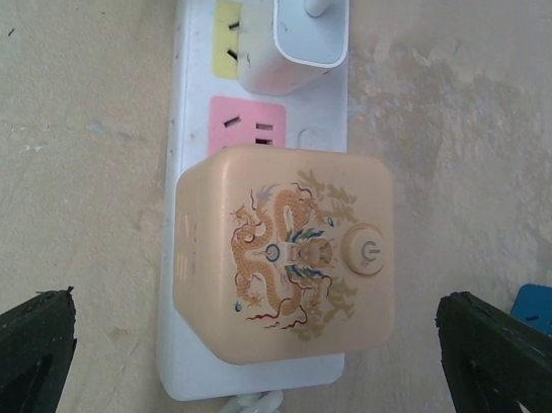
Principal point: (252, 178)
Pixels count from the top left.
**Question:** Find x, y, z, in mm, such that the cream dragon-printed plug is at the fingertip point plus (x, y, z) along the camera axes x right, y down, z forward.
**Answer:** (8, -12, 9)

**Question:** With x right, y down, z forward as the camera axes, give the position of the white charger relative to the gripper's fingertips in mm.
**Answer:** (11, -77, 33)

